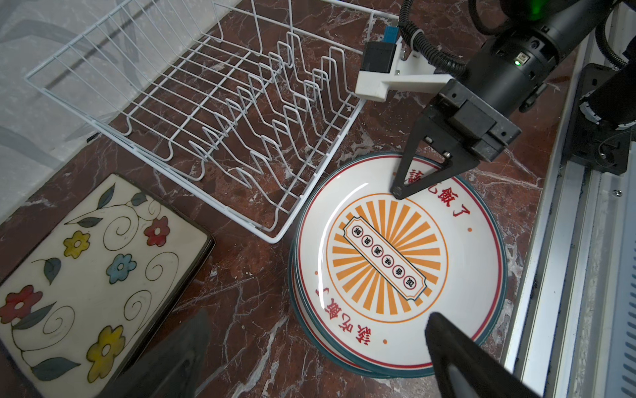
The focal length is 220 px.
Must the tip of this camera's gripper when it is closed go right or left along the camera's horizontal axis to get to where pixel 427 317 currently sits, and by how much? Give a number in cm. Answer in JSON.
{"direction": "right", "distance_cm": 11.4}

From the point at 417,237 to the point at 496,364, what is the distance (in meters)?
0.191

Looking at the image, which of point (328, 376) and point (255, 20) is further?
point (255, 20)

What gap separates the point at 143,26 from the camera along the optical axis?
0.451 metres

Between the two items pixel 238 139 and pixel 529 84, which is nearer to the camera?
pixel 529 84

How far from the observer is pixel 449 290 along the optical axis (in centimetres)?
23.1

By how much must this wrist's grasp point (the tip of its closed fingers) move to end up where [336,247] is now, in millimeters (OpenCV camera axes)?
(23, 1, 158)

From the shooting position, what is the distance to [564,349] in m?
0.245

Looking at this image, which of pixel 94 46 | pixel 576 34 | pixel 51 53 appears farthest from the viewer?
pixel 94 46

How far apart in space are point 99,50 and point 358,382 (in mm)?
651

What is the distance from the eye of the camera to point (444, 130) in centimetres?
20.3

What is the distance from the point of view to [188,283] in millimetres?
272

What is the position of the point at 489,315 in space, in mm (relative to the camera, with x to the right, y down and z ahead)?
(159, 101, 205)

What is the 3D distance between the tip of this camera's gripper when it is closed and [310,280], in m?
0.150

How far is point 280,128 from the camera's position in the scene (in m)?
0.395

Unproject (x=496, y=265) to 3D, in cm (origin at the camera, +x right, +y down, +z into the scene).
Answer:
(17.3, 6.0, 21.5)

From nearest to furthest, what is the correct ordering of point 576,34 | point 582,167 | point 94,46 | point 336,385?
point 576,34 → point 336,385 → point 582,167 → point 94,46

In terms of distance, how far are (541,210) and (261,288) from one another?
0.394 meters

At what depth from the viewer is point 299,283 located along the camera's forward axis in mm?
237

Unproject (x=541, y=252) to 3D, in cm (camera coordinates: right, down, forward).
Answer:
(28.9, 6.5, 28.7)

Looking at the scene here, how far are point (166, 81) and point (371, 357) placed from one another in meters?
0.579

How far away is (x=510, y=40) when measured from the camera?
0.588 feet

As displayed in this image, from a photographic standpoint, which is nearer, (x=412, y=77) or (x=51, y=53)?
(x=412, y=77)

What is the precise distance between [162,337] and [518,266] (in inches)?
18.09

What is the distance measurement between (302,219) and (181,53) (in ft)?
1.687

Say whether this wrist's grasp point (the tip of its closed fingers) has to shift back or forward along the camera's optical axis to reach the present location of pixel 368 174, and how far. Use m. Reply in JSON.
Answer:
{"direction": "forward", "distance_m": 0.156}

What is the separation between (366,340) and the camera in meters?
0.225
